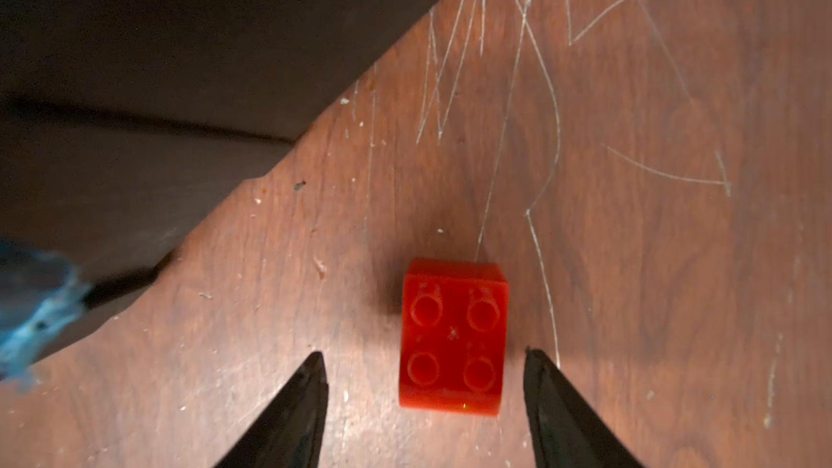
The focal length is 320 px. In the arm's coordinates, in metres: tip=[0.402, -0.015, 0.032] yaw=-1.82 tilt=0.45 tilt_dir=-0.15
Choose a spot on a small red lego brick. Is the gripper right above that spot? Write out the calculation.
Small red lego brick: at (452, 338)
Going straight down, the gripper lands at: (431, 367)
Gap right in the image ≈ 0.006 m
Gap up in the image ≈ 0.008 m
Image right, in the arm's axes = (cos(yaw), sin(yaw)) = (cos(-1.82), sin(-1.82)) = (-0.247, -0.969)
Image up, in the arm's axes = (-sin(yaw), cos(yaw)) = (0.969, -0.247)
Move = gap right × image right + gap up × image up = 0.006 × (-0.247, -0.969) + 0.008 × (0.969, -0.247) = (0.006, -0.008) m
Goal = tip + move = (0.402, -0.015) + (0.006, -0.008) = (0.408, -0.023) m
Distance to move = √(0.006² + (-0.008)²) = 0.010 m
Lined up (within 0.02 m)? 0.010 < 0.02, so yes
